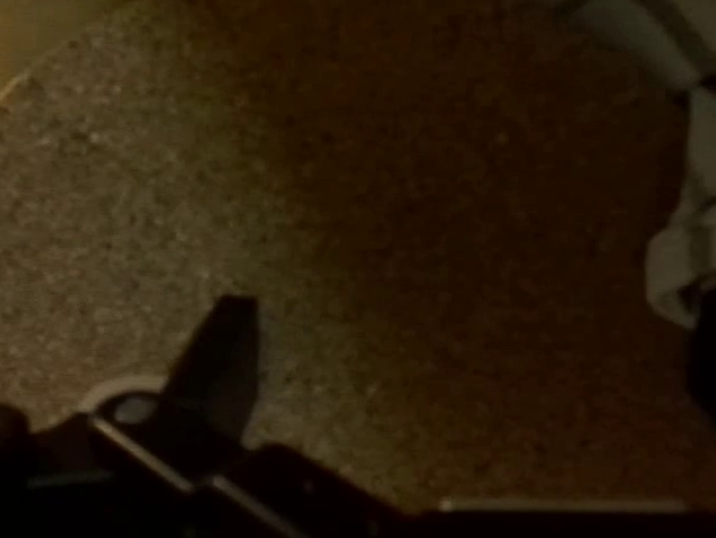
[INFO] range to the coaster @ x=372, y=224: 16 centimeters
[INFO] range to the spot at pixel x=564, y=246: 16 centimeters
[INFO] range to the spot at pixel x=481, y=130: 16 centimeters
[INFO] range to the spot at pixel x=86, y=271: 15 centimeters
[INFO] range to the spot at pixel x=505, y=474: 16 centimeters
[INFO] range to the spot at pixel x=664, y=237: 15 centimeters
